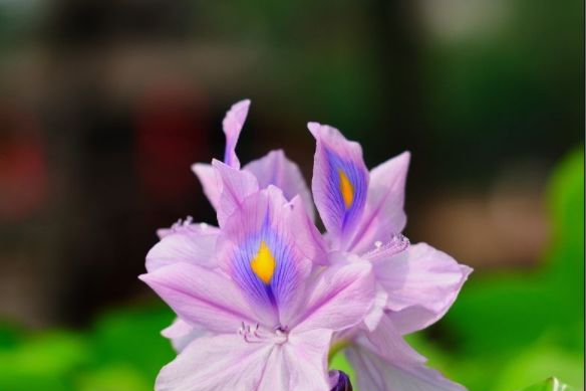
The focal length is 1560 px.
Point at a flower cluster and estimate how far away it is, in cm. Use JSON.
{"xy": [300, 294], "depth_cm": 45.0}
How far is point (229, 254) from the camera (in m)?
0.45
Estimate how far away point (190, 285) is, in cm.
44.7
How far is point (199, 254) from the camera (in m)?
0.46
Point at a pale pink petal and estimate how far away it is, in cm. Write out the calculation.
Pixel: (279, 244)
Opposite edges: (252, 194), (282, 322)
Size in the image = √((282 − 252)² + (322 − 194)²) = 131 px
Physical size ≈ 3.8 cm
Distance = focal length × physical size ÷ size in the image = 1560 × 3.8 ÷ 131 = 45.3 cm
